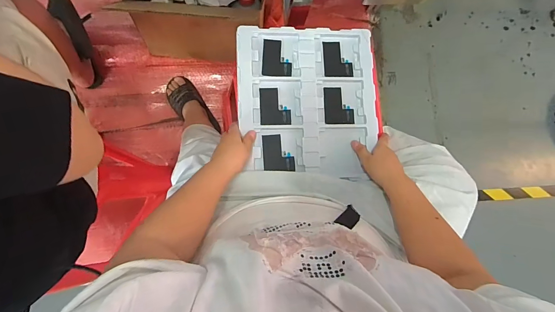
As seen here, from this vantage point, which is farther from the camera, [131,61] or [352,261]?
[131,61]

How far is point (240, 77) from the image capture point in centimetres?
61.1

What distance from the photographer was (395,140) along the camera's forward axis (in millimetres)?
694

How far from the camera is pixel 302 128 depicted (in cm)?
61.3

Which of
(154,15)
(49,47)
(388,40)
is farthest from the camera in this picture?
(388,40)

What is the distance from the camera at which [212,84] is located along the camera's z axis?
3.666 feet

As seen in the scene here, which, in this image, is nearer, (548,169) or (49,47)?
(49,47)

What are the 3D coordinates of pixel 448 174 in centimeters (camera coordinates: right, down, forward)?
(33.0, 3.7, 59.7)

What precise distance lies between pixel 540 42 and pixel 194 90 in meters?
1.424

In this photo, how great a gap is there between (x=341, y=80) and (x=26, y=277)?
1.951ft

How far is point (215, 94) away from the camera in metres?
1.122

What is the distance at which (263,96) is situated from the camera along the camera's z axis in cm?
61.8

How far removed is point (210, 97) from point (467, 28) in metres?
1.098

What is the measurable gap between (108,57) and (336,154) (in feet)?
2.866

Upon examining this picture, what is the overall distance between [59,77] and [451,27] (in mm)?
1396

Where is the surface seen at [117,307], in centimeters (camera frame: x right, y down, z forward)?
(-9.6, 9.1, 18.4)

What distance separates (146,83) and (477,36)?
1331mm

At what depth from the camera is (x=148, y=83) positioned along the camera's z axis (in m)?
1.076

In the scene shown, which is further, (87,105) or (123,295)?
(87,105)

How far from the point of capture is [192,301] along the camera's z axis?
0.703 feet

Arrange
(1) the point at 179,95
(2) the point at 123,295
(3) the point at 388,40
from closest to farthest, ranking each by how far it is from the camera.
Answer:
(2) the point at 123,295
(1) the point at 179,95
(3) the point at 388,40

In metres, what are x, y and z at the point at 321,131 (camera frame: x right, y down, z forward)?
(0.088, -0.048, 0.615)

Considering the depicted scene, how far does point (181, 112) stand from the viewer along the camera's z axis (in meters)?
1.048
